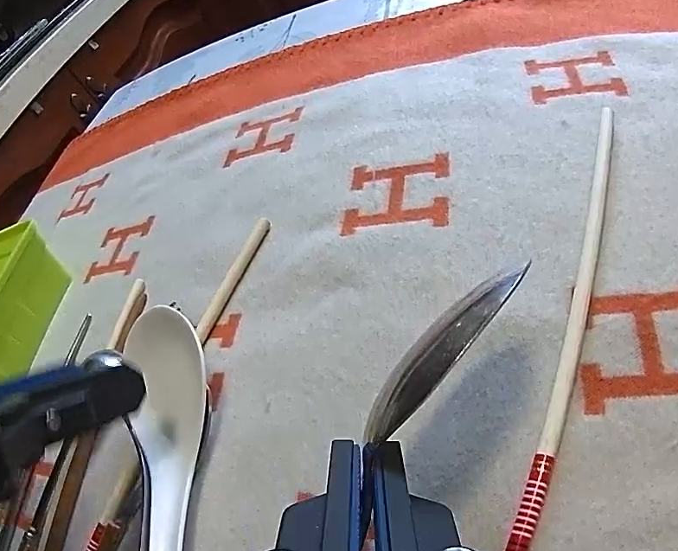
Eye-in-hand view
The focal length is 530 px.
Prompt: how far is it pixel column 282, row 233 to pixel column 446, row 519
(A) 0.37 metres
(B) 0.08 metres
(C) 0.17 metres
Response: C

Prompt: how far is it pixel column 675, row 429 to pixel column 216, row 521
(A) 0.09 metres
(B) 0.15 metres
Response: B

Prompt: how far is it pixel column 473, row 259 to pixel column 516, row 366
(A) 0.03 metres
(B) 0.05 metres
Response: B

